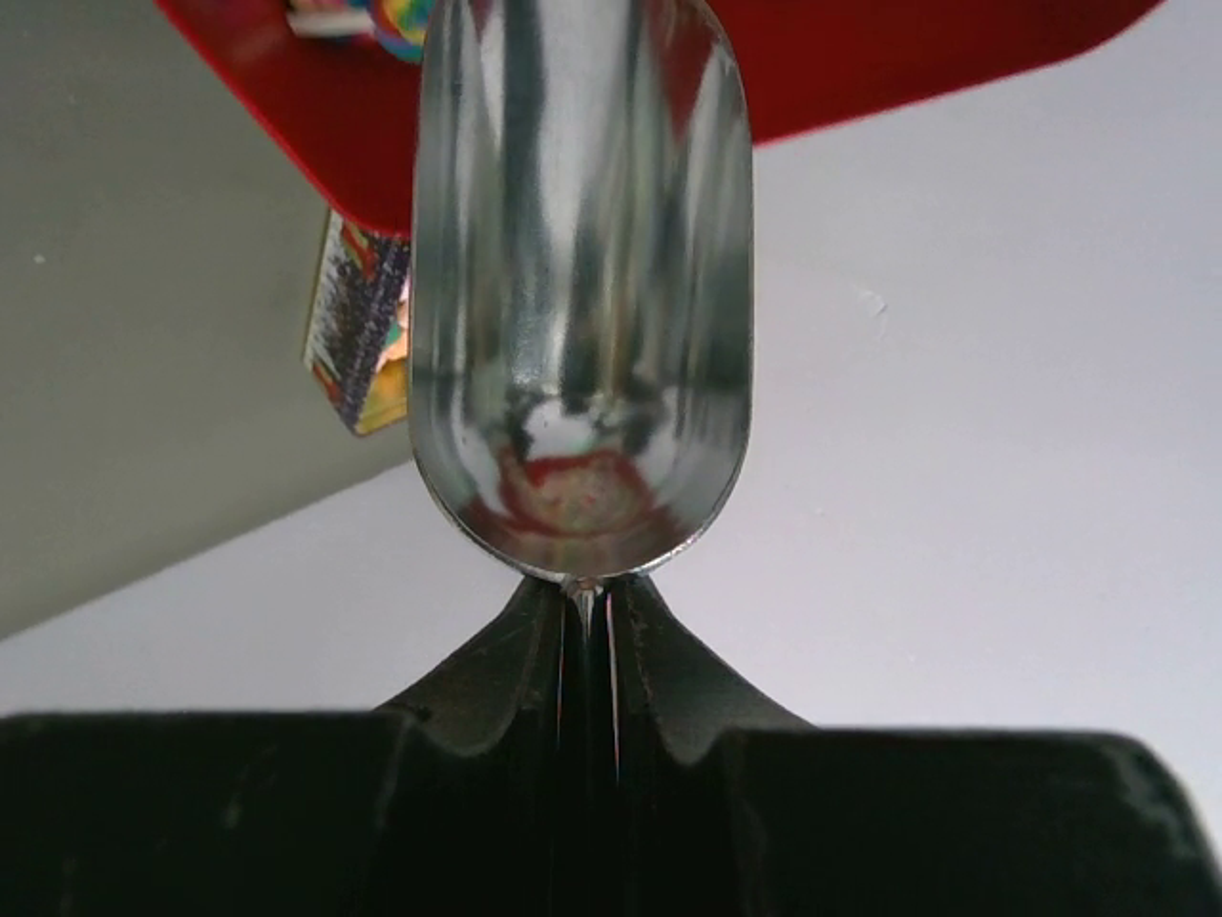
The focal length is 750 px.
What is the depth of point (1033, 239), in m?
0.393
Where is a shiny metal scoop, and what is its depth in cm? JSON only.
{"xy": [583, 218], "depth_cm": 11.9}
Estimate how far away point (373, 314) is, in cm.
34.9
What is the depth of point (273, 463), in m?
0.521
